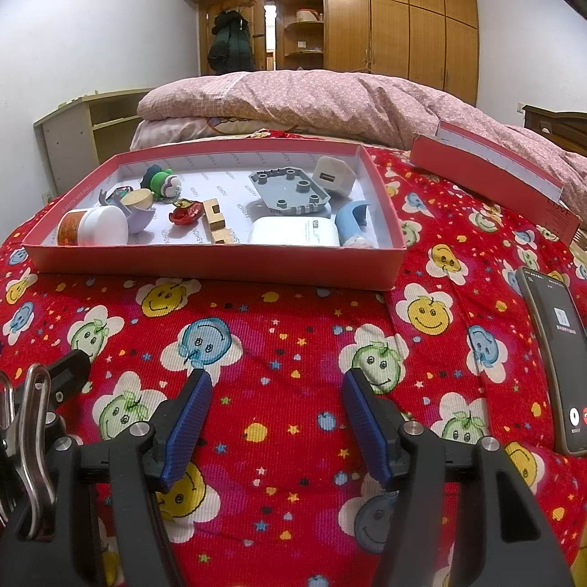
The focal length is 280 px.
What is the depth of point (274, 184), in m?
0.202
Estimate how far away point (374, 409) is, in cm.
8.5
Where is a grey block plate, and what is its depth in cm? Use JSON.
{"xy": [290, 188], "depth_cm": 19.9}
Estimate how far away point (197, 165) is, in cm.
26.8
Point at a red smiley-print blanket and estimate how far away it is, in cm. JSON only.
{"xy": [278, 343], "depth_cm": 13.4}
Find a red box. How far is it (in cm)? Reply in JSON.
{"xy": [215, 267], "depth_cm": 15.0}
